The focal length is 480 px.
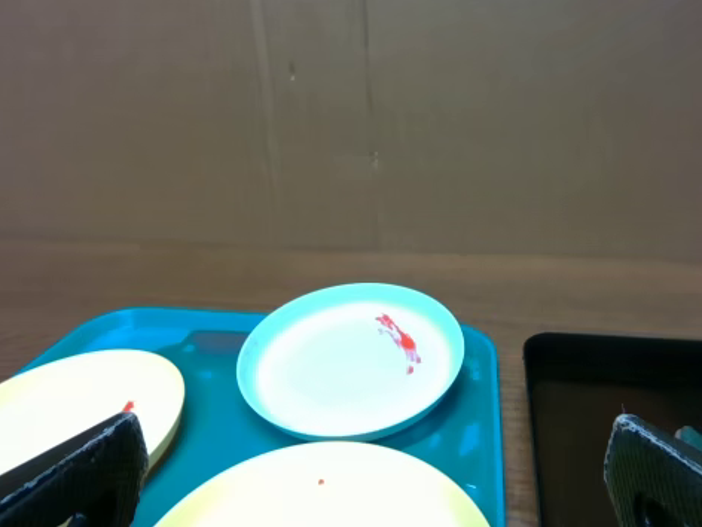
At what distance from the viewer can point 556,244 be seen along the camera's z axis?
1.950 ft

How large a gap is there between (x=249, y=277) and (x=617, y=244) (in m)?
0.459

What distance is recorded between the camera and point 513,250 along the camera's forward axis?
612 millimetres

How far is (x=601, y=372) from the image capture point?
1.199 feet

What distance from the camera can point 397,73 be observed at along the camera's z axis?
573mm

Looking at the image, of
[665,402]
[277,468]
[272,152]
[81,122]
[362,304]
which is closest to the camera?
[277,468]

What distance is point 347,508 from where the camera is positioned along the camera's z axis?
288 millimetres

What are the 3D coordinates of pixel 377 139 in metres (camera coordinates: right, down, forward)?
(0.034, -0.157, 0.610)

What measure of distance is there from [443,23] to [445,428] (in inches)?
17.16

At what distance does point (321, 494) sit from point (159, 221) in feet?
1.881

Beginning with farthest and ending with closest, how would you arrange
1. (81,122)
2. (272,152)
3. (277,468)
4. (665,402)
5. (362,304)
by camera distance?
1. (81,122)
2. (272,152)
3. (362,304)
4. (665,402)
5. (277,468)

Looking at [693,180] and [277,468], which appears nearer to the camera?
[277,468]

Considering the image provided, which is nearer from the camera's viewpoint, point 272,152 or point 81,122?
point 272,152

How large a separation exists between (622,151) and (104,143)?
0.706m

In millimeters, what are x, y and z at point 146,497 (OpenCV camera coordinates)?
(-132, 151, 316)

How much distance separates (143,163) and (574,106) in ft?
1.941

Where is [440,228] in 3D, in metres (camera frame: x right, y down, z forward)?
(0.119, -0.046, 0.630)

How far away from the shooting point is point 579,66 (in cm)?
51.3

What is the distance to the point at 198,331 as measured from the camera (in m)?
0.503

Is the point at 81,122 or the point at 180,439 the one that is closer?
the point at 180,439

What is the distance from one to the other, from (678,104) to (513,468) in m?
0.436

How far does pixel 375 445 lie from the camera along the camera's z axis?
305 mm

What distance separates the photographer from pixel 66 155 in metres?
0.763
